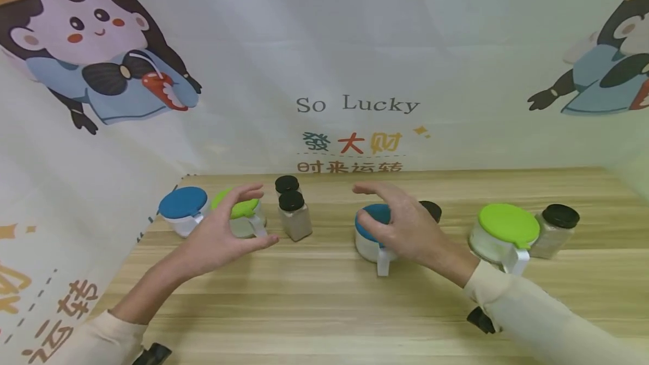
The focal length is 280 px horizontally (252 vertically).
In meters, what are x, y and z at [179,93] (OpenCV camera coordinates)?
(-0.266, -0.183, 0.519)

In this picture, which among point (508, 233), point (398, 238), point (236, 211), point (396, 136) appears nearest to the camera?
point (398, 238)

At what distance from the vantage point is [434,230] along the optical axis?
33.8 cm

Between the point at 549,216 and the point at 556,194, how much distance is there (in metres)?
0.202

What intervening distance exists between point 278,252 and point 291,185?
13.6cm

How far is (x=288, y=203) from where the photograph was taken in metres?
0.495

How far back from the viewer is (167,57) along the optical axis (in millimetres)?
463

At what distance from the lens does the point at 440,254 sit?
32.2cm

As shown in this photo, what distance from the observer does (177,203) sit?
1.715 feet

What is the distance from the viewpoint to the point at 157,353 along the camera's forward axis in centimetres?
34.5

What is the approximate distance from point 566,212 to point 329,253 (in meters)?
0.372

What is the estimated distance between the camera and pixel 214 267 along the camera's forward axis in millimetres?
341

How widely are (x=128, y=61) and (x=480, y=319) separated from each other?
671mm

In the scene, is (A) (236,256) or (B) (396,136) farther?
(B) (396,136)

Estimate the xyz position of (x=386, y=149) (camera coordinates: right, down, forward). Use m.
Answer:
(0.131, -0.078, 0.589)

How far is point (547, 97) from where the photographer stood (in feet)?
1.507

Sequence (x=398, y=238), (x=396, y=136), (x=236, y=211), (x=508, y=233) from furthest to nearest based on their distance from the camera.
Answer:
(x=396, y=136) > (x=236, y=211) > (x=508, y=233) > (x=398, y=238)

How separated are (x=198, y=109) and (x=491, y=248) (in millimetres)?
589

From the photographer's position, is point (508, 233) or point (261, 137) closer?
point (508, 233)

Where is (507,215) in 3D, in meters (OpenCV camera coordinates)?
(0.271, 0.055, 0.414)

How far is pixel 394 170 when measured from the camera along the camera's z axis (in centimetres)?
66.8

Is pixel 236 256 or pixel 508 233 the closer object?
pixel 236 256

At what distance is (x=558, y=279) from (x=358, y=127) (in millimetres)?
421
